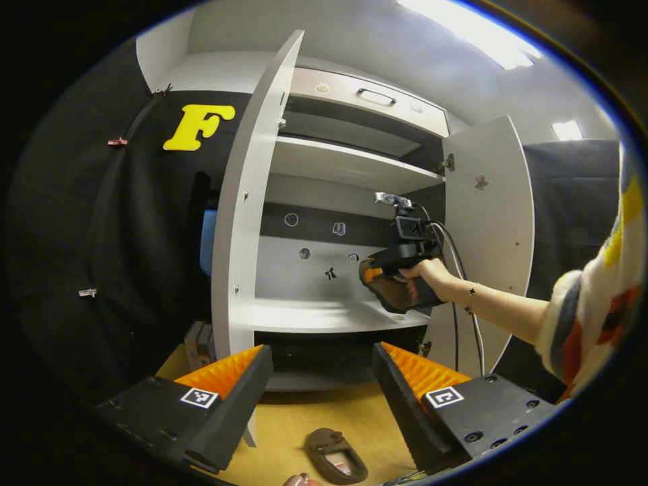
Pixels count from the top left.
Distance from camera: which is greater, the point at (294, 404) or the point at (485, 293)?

the point at (294, 404)

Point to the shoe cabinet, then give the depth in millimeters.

(357, 162), 502mm

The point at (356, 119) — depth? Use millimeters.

508mm

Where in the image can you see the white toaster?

I can't answer that: there isn't a white toaster in the photo.

